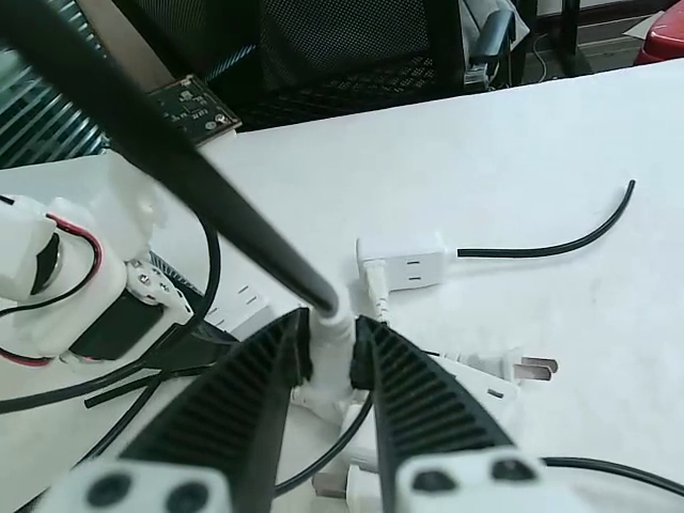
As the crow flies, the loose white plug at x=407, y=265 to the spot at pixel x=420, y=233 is 0.020 metres.
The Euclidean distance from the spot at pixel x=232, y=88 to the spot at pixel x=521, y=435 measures 0.570 metres.
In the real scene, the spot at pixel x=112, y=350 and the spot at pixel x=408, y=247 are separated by 0.156 metres, point to point.
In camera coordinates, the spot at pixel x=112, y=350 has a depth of 0.217 metres.
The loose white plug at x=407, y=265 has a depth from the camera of 0.272 metres.
